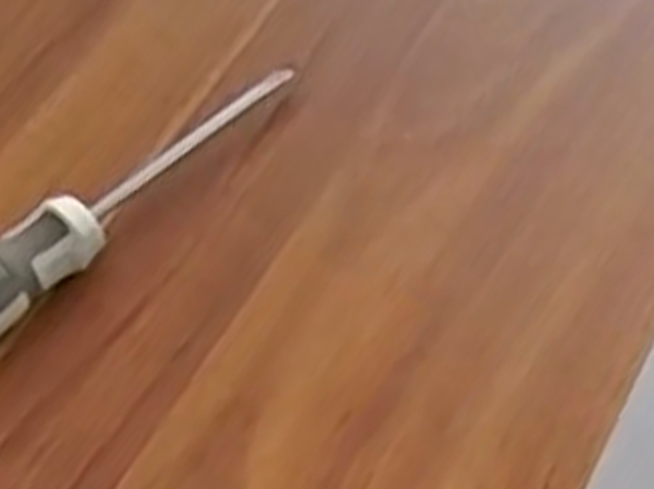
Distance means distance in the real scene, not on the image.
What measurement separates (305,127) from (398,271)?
0.224ft

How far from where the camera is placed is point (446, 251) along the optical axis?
0.47 meters

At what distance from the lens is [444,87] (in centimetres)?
52.0

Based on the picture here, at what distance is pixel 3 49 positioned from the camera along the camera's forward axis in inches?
20.64

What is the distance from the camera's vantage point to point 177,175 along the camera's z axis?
0.48 meters

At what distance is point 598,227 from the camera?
0.47 metres

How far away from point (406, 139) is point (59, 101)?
0.12 metres

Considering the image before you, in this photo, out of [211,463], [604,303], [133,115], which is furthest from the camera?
[133,115]

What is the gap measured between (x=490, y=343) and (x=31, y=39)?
0.21m

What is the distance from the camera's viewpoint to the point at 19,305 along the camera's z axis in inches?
17.03

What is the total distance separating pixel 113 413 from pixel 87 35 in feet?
0.56

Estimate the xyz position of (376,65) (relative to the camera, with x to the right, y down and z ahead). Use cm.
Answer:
(1.8, -6.5, 52.1)

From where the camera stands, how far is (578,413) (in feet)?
1.41

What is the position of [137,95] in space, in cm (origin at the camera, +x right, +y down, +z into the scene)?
(-6.7, -5.3, 51.0)

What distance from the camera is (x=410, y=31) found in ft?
1.76

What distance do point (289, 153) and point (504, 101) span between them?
0.08 m

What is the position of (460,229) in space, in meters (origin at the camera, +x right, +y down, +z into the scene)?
(0.045, -0.005, 0.472)

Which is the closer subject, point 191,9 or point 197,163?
point 197,163

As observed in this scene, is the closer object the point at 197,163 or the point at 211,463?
the point at 211,463

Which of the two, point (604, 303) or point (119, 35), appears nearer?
point (604, 303)

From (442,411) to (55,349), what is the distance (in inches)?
4.77

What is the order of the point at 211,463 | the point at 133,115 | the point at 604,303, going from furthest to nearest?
1. the point at 133,115
2. the point at 604,303
3. the point at 211,463

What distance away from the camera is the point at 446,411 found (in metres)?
0.43
